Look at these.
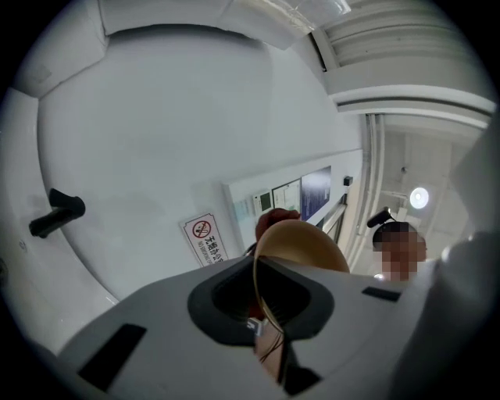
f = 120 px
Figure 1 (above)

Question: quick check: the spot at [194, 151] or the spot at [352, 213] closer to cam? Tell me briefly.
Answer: The nearer one is the spot at [194, 151].

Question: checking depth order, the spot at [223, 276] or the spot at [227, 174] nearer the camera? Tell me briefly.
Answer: I'd say the spot at [223, 276].

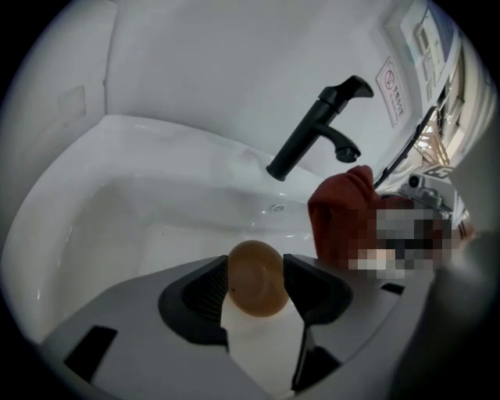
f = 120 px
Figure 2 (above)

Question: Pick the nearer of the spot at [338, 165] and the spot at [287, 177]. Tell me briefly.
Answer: The spot at [287, 177] is closer.

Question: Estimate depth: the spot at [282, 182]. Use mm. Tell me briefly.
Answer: Approximately 230 millimeters.

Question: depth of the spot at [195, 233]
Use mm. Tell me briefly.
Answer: Looks like 194 millimeters.

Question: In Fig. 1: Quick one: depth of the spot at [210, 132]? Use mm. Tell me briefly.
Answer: The depth is 334 millimeters.

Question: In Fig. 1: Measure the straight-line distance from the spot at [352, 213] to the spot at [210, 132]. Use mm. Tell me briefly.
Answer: I get 4213 millimeters.

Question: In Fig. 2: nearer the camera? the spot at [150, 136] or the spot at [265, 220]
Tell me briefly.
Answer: The spot at [150, 136] sits closer.

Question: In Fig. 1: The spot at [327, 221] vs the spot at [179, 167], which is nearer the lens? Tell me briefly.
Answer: Pretty sure it's the spot at [179, 167].

